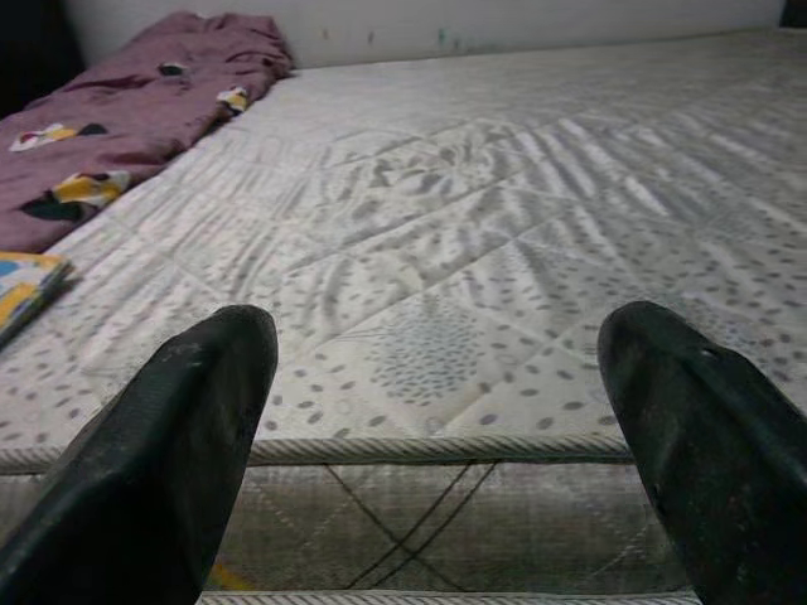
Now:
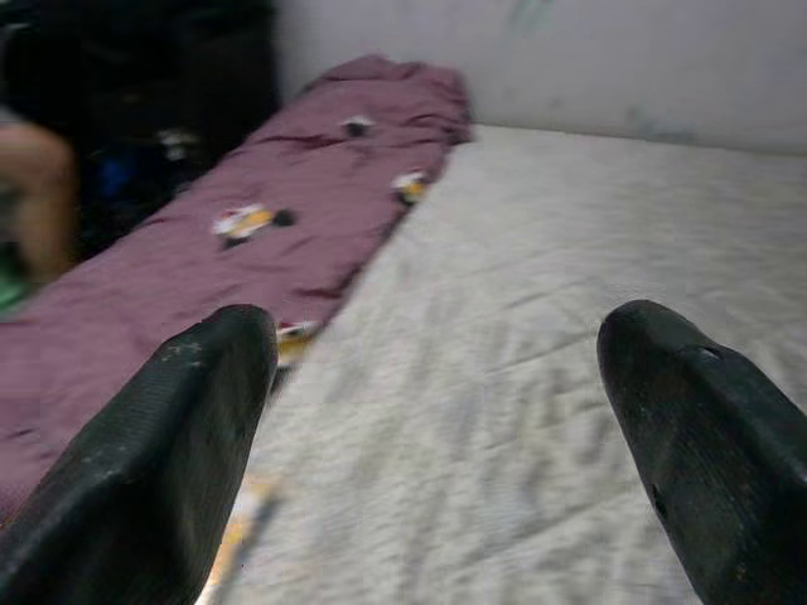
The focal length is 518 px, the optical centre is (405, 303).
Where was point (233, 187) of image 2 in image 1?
[33, 121]
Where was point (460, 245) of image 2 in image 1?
[286, 123]
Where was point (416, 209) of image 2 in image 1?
[240, 115]
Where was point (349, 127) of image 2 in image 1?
[164, 70]
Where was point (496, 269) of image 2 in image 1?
[322, 128]
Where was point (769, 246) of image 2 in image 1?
[566, 85]
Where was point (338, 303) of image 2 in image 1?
[156, 167]
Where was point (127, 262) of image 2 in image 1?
out of view
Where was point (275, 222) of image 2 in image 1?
[81, 133]
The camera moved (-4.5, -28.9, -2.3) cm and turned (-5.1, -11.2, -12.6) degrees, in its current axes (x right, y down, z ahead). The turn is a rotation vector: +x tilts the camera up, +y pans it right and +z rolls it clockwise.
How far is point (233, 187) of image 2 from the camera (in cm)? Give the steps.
Match in image 1: (33, 121)
Lens distortion: small
Without the rotation = (33, 121) rotated by (5.1, 11.2, 12.6) degrees = (205, 27)
Parallax in y = 27 - 187 = -160 px
Pixels from centre = 27 - 303 = -276 px
Depth = (focal length * move down - pixels from centre * move ahead) / parallax = (518 * (-28.9) - (-276) * (-2.3)) / (-160) = (-14970.2 - 634.8) / (-160) = -15605 / (-160) = 97.5 cm
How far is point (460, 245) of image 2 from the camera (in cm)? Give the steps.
Match in image 1: (286, 123)
Lens distortion: small
Without the rotation = (286, 123) rotated by (5.1, 11.2, 12.6) degrees = (434, 62)
Parallax in y = 62 - 245 = -183 px
Pixels from centre = 62 - 303 = -241 px
Depth = (focal length * move down - pixels from centre * move ahead) / parallax = (518 * (-28.9) - (-241) * (-2.3)) / (-183) = (-14970.2 - 554.3) / (-183) = -15524.5 / (-183) = 84.8 cm
